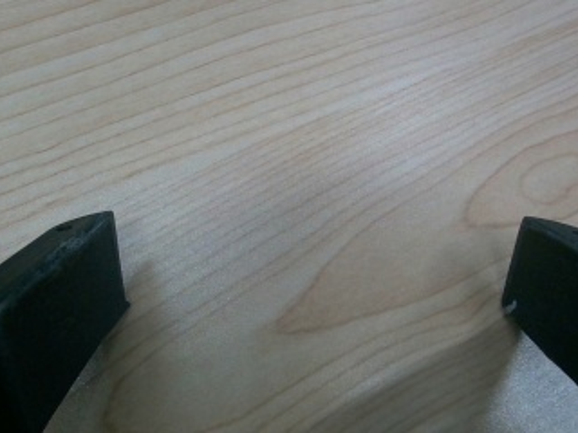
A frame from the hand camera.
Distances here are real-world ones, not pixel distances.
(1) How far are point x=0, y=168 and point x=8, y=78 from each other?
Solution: approximately 1.4 inches
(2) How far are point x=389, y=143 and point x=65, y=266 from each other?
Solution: approximately 3.6 inches
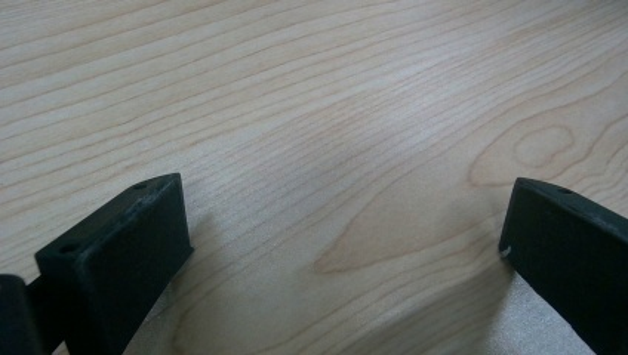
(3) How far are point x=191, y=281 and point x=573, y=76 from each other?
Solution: approximately 6.2 inches
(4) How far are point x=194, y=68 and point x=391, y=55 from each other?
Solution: approximately 3.1 inches
